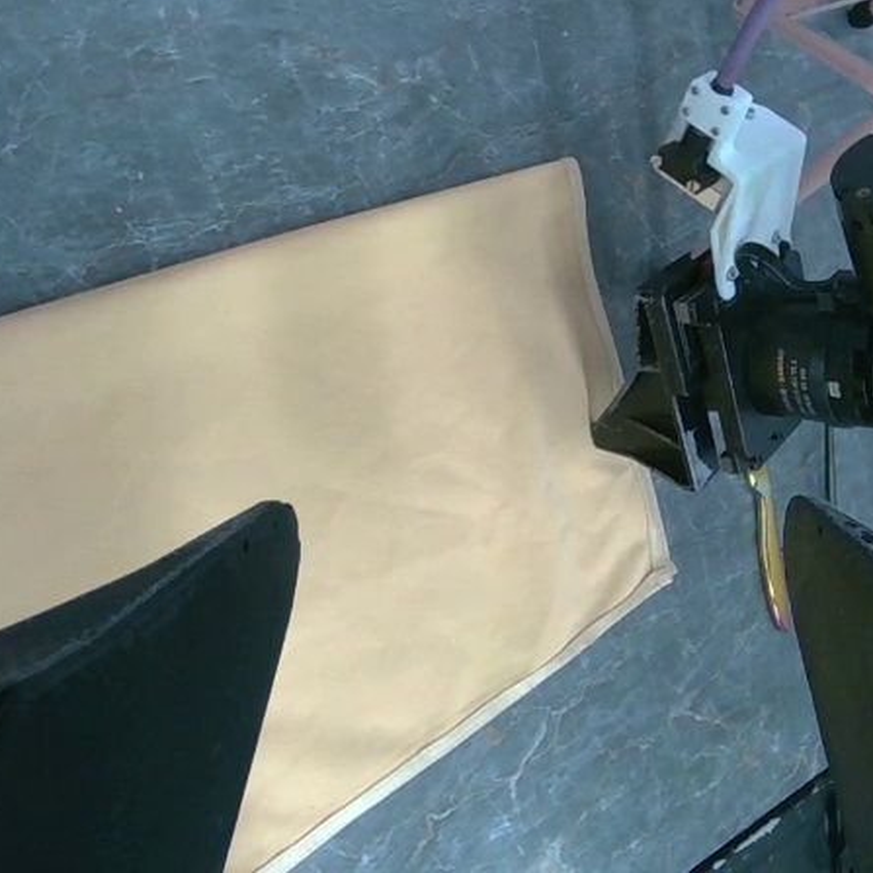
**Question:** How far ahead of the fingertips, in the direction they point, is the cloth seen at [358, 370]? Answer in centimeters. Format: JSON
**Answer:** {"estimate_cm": 16.6}

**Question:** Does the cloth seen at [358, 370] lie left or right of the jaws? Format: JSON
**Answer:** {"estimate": "left"}

